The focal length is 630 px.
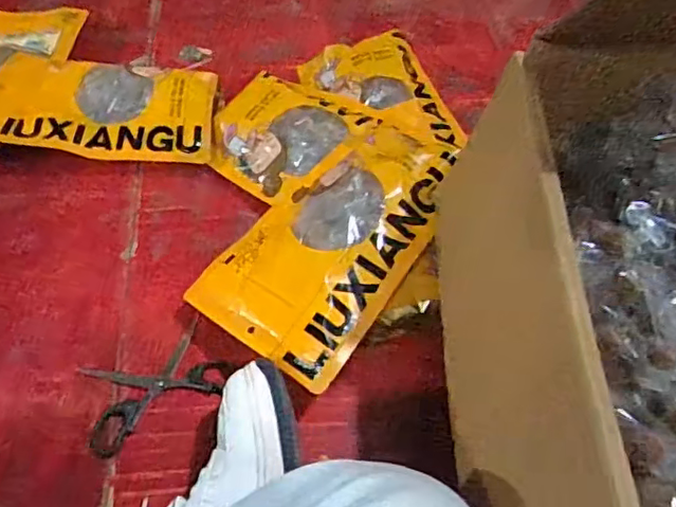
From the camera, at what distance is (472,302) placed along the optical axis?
0.462 meters

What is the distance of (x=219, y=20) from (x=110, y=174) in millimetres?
311

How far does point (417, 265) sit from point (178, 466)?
276mm

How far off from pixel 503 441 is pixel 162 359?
1.117 feet

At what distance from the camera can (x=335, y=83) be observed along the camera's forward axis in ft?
2.412

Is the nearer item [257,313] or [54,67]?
[257,313]

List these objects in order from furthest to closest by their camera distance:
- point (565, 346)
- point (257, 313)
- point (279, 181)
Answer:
point (279, 181) > point (257, 313) > point (565, 346)

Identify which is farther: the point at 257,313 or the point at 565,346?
the point at 257,313

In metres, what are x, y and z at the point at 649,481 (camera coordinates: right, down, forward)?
(0.168, 0.123, 0.339)

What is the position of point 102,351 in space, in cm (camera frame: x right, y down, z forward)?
(-22.8, 9.5, 60.3)

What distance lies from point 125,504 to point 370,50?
0.544m

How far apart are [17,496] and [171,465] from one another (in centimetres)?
13.1

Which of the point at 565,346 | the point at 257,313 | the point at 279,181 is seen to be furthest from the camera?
the point at 279,181

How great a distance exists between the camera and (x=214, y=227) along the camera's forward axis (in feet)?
2.262

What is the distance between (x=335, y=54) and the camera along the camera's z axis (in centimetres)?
74.7

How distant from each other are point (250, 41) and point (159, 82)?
0.634ft

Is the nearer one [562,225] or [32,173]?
[562,225]

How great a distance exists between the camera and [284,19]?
904 mm

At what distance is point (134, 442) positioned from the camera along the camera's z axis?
0.547 meters

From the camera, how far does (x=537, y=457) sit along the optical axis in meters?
0.353

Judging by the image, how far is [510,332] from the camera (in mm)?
406

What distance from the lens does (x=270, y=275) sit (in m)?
0.574

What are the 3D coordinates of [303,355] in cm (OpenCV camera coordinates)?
(-2.9, 8.5, 52.6)
